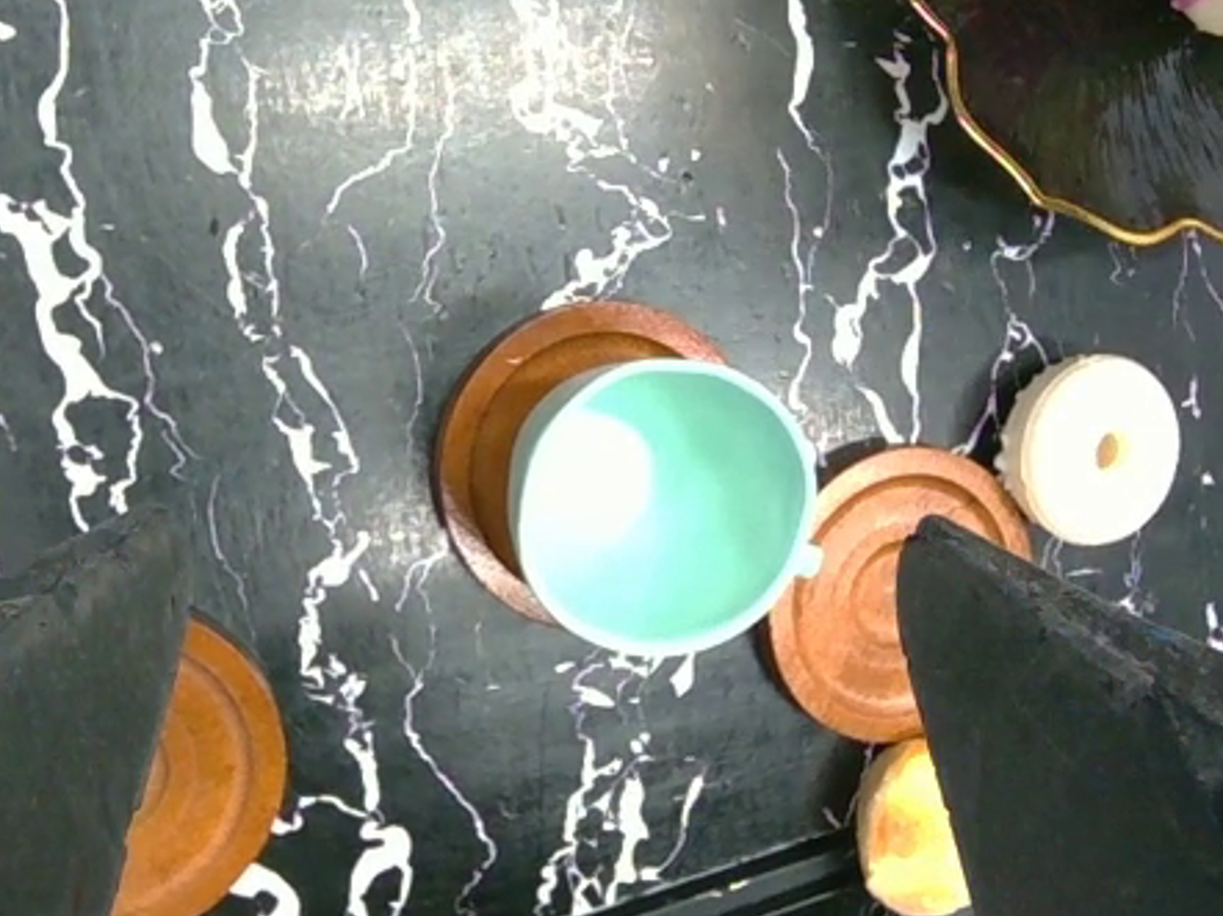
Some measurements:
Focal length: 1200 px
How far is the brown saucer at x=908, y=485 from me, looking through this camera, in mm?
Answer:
Its depth is about 431 millimeters.
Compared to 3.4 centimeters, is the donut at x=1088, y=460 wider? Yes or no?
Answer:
Yes
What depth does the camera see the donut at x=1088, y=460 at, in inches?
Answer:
It's about 16.9 inches away.
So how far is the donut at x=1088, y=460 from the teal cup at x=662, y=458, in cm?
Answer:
Estimated: 16.0 centimeters.
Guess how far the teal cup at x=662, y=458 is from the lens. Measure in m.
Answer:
Roughly 0.394 meters from the viewpoint.
